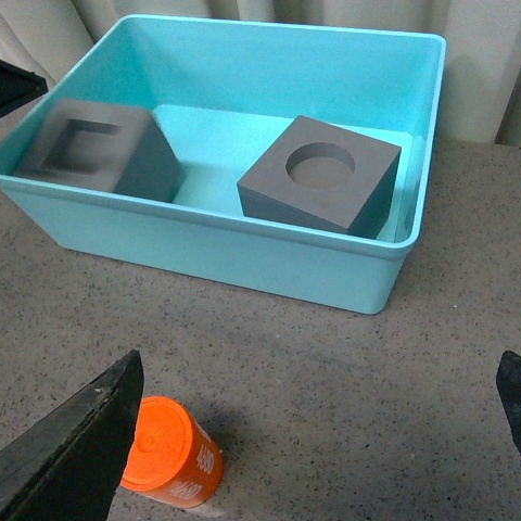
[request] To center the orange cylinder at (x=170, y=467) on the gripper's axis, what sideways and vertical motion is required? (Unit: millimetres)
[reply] left by 58 / down by 117
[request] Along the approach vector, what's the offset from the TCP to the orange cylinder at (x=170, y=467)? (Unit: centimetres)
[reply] 5.4
